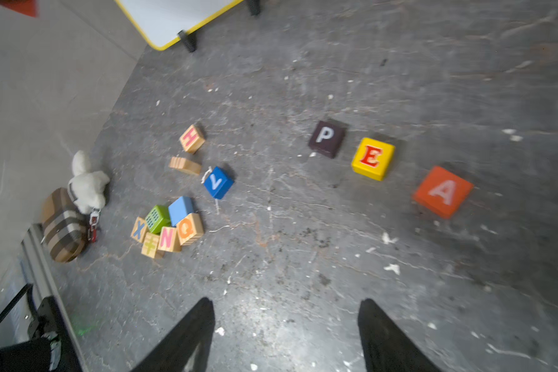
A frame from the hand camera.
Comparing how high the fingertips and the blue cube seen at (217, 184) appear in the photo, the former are lower.
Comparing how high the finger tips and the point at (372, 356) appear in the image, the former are higher.
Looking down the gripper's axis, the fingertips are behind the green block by 7 in.
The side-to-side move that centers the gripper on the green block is 7 in left.
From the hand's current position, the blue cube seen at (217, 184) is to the left.
